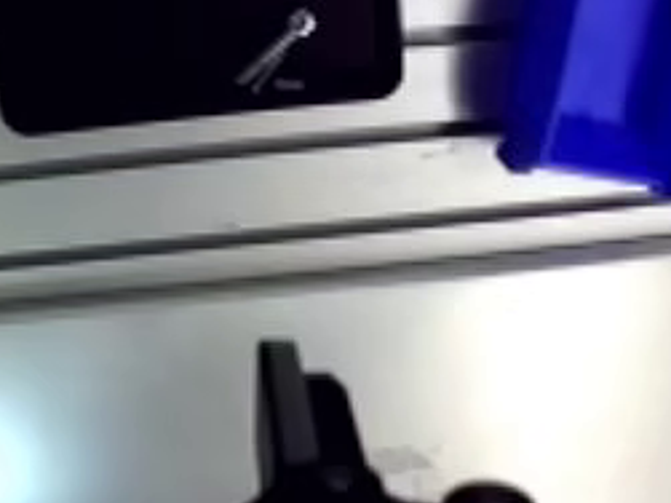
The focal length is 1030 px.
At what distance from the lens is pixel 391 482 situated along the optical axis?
61.1 cm

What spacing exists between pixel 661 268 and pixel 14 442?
38.9 cm

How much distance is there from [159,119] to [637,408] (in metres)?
0.34

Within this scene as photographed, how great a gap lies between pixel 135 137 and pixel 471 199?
18.2cm

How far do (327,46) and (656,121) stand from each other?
0.18 metres

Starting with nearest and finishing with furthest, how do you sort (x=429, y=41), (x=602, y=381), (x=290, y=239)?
(x=429, y=41) → (x=290, y=239) → (x=602, y=381)

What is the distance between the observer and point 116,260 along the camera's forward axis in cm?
54.3

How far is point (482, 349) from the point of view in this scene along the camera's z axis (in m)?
0.58

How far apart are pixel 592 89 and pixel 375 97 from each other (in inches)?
4.84

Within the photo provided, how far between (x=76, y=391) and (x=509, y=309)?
248mm

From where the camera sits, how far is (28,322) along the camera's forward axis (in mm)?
539

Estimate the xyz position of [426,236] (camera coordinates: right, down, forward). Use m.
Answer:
(0.050, -0.008, 0.561)

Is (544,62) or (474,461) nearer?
(544,62)

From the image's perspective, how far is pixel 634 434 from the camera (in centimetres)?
62.1

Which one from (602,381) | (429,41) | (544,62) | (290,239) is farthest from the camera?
(602,381)

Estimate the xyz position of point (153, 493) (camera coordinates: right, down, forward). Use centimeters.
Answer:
(-10.7, 14.5, 59.4)

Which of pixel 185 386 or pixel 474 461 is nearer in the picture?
pixel 185 386

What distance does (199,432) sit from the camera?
1.895 feet

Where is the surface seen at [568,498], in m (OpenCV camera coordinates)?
(0.152, 0.157, 0.634)

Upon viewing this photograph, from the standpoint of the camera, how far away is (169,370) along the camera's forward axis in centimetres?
56.2

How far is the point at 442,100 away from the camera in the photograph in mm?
528

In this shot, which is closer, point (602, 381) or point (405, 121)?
point (405, 121)

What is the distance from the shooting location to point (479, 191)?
55.1cm
